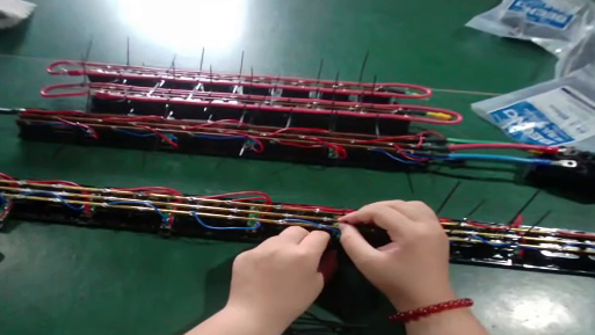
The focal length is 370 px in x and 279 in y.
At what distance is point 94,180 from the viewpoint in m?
0.427

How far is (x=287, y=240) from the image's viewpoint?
317 millimetres

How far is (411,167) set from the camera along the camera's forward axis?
0.474 meters

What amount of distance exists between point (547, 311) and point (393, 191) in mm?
213

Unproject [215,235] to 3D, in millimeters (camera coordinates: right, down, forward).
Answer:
(-84, 92, 368)

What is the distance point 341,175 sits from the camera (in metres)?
0.460

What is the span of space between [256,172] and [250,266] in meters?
0.190

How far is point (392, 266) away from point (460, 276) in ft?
0.389

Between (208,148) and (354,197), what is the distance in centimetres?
19.3

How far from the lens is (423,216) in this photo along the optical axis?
1.046 feet

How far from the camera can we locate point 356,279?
1.103ft

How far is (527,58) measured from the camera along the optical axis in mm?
702

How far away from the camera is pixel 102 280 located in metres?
0.326

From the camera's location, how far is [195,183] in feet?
1.433

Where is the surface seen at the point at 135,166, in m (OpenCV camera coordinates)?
(-0.198, -0.002, 0.451)

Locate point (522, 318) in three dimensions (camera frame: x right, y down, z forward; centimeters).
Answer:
(20.8, 18.4, 33.4)

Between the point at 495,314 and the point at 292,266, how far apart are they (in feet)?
0.680
